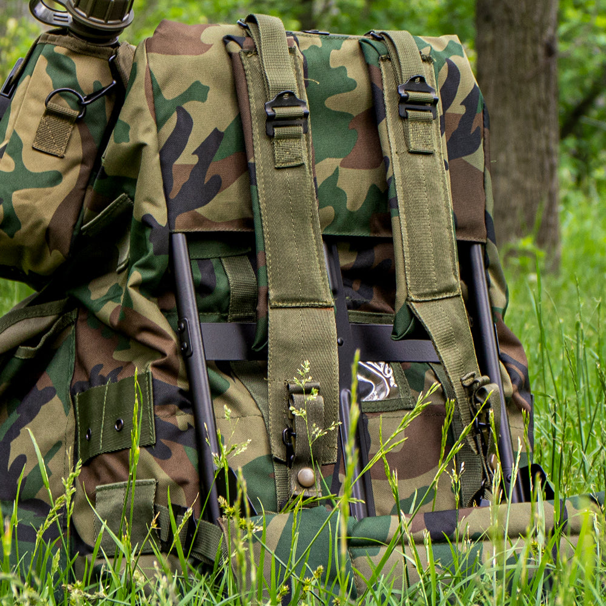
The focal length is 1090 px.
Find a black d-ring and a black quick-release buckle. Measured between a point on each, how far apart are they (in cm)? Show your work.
Black d-ring: at (73, 93), depth ≈ 106.2 cm
Black quick-release buckle: at (284, 119), depth ≈ 105.7 cm
Difference in the image plane ≈ 20.8 cm
Depth difference = 106.2 − 105.7 = 0.5 cm
Total distance = √(difference in the image plane² + depth difference²) = √(20.8² + 0.5²) = 20.8 cm
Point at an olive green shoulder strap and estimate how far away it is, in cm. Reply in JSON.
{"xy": [289, 262], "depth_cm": 104.8}
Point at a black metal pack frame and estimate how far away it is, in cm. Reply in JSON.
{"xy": [348, 345], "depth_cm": 108.4}
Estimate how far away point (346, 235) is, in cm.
110.4
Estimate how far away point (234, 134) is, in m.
1.07
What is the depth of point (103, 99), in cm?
108.6
